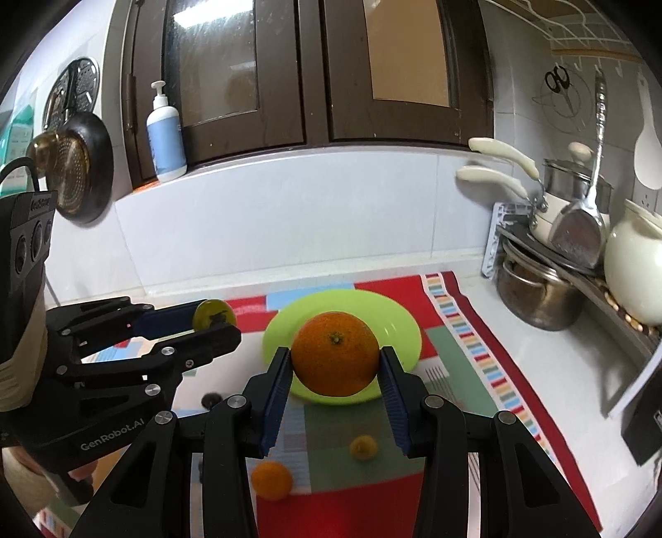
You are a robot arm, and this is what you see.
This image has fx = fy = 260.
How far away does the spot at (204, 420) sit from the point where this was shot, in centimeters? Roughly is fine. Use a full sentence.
The distance from the camera to the spot at (204, 420) is 7 cm.
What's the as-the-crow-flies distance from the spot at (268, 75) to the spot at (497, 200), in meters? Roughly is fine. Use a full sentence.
The 3D distance between the spot at (268, 75) and the spot at (497, 200) comes to 0.49 m.
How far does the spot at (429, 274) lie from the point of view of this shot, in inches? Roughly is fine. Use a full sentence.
The distance between the lens and the spot at (429, 274) is 18 in.
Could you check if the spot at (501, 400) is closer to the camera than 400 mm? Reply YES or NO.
YES
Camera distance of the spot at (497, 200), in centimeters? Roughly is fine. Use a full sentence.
The spot at (497, 200) lies at roughly 42 cm from the camera.
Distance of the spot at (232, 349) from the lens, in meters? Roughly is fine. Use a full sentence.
The depth of the spot at (232, 349) is 0.14 m.
